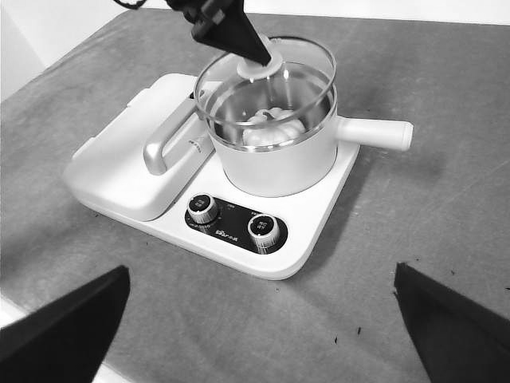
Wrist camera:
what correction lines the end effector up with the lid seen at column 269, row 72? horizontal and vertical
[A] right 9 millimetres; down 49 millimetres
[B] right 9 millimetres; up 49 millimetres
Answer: B
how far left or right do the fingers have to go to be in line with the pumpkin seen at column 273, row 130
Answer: right 13 millimetres
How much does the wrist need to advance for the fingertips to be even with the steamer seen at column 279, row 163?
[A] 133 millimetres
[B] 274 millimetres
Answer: B
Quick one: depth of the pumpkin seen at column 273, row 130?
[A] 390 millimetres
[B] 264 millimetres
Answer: A
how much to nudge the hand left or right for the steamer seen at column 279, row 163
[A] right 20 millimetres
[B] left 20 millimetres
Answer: A
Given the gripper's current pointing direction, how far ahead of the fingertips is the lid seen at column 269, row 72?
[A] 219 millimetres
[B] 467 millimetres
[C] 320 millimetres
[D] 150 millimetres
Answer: C
